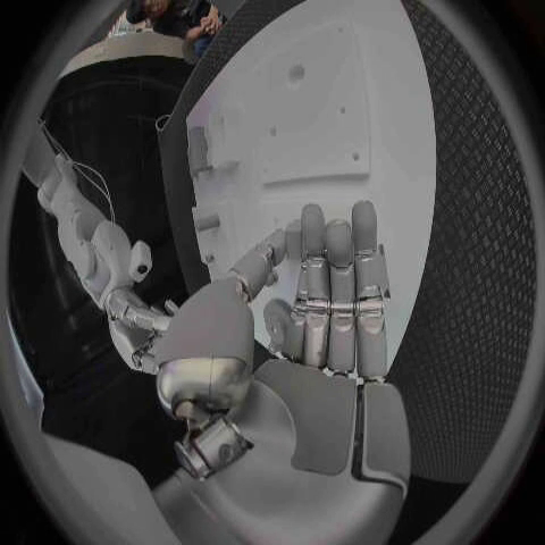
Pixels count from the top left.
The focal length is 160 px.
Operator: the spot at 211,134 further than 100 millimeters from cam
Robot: yep
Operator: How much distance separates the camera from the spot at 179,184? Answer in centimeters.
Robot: 34.6 centimeters
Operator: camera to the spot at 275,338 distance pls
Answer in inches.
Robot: 7.9 inches
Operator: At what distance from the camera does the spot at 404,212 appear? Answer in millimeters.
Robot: 83 millimeters
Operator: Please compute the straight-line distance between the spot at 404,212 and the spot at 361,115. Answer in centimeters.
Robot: 6.4 centimeters
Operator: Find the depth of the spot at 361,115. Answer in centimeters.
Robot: 7.6 centimeters
